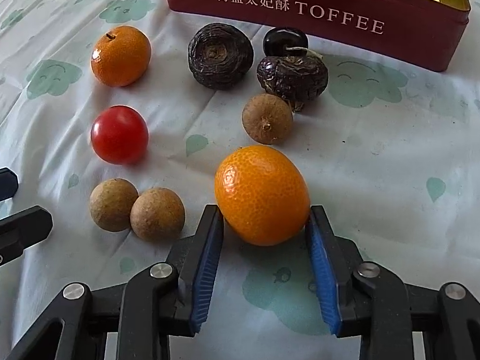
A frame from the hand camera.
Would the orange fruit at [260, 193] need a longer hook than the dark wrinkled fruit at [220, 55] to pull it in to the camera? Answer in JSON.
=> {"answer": "no"}
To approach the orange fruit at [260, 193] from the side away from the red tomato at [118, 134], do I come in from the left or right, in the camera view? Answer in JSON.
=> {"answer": "right"}
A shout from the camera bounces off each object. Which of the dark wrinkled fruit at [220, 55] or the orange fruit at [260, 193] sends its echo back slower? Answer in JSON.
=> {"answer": "the dark wrinkled fruit"}
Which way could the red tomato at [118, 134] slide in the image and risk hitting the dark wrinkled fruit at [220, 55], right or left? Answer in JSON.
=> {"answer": "right"}
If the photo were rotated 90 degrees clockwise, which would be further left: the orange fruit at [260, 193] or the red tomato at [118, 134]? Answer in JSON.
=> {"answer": "the orange fruit"}
